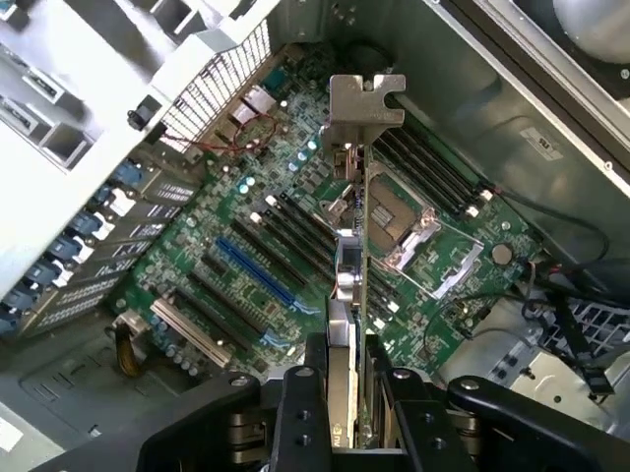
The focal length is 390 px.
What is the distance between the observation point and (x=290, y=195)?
36.0 centimetres

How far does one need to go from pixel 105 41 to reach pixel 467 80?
12.86 inches

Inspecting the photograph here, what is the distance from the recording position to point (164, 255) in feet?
1.18

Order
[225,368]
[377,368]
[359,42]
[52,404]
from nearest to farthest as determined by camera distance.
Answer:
[377,368] → [52,404] → [359,42] → [225,368]

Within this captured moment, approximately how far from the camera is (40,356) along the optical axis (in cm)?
25.9

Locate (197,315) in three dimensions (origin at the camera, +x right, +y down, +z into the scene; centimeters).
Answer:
(-10.9, 6.9, 35.9)

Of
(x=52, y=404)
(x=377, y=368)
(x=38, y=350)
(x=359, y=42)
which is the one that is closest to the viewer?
(x=377, y=368)

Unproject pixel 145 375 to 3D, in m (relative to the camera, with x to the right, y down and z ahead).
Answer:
(-0.144, 0.115, 0.327)

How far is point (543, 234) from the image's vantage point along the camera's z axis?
0.36 m

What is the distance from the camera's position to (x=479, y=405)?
9.5 cm

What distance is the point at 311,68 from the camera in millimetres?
357

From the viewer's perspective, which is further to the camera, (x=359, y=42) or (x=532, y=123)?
(x=359, y=42)

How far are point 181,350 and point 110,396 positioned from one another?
0.09 metres

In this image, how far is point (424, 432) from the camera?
0.255 feet

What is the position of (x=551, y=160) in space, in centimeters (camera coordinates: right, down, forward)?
(16.4, -5.5, 26.4)

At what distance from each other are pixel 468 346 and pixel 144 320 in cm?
31.7

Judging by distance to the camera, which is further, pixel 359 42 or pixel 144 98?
pixel 359 42

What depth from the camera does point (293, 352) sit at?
0.36 m

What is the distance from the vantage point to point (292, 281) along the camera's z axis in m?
0.36

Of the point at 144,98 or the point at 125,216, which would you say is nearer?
the point at 144,98

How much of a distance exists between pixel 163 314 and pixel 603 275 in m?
0.40

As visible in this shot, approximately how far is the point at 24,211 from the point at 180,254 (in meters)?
0.16

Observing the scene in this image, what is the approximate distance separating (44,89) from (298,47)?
0.23 m
